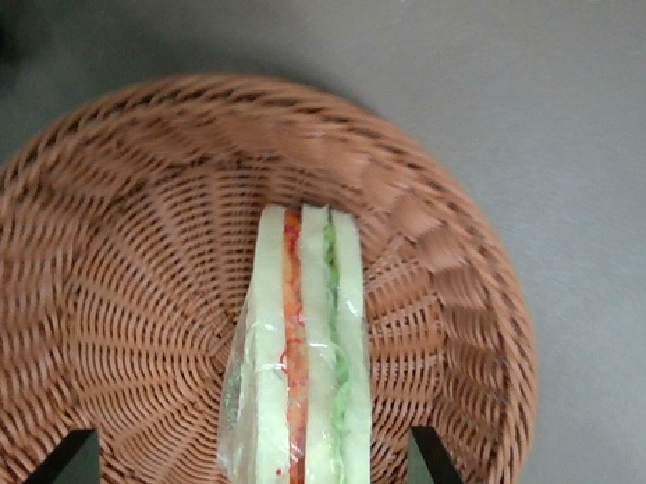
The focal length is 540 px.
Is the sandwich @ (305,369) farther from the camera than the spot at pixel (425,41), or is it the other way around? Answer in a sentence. Of the sandwich @ (305,369) and the spot at pixel (425,41), the more distant from the viewpoint is the spot at pixel (425,41).
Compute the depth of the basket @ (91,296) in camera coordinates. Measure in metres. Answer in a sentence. The basket @ (91,296) sits 0.303 m from the camera.
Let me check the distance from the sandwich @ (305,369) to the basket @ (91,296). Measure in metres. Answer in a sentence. The vector from the sandwich @ (305,369) to the basket @ (91,296) has a length of 0.146 m.
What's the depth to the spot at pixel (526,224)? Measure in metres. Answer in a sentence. In camera coordinates, the spot at pixel (526,224) has a depth of 0.282 m.
